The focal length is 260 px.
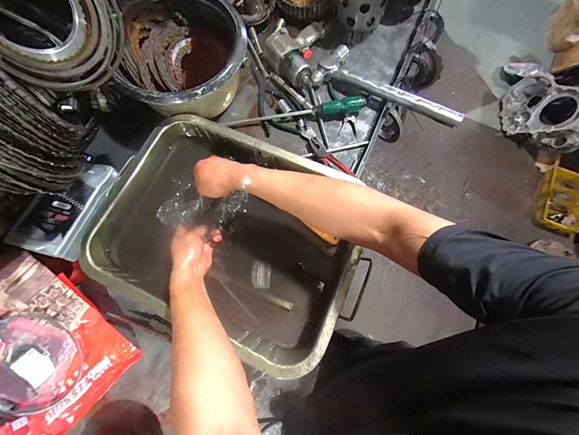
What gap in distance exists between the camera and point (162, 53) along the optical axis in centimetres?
58.6

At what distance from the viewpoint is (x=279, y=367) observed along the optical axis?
41.3 centimetres

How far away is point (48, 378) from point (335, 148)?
2.644 ft

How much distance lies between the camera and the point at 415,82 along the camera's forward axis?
0.874 metres

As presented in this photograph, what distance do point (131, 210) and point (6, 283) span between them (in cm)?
27.9

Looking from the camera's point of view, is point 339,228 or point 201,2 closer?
point 339,228

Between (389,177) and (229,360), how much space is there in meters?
1.392

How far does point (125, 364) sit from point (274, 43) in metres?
0.822

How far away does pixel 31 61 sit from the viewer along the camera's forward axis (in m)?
0.331

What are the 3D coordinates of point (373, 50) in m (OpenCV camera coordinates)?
(0.239, -0.476, 0.733)

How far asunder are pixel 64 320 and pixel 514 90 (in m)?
2.298

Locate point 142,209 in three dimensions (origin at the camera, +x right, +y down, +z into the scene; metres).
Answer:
(-0.324, -0.017, 0.568)

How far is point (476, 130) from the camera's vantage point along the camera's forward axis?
4.983ft

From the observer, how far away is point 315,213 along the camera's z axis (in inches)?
15.46

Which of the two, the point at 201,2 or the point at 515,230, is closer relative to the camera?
the point at 201,2

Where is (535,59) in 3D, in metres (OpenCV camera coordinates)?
(1.735, -1.115, 1.813)

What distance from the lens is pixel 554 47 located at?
1652 millimetres

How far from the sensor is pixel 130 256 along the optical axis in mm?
550

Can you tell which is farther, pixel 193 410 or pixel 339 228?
pixel 339 228

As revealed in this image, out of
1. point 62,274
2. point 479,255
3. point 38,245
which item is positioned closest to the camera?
point 479,255

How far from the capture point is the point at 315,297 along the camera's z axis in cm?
55.1

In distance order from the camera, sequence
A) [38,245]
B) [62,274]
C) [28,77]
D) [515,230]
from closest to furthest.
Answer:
1. [28,77]
2. [38,245]
3. [62,274]
4. [515,230]

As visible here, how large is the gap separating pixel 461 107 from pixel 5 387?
2.357m
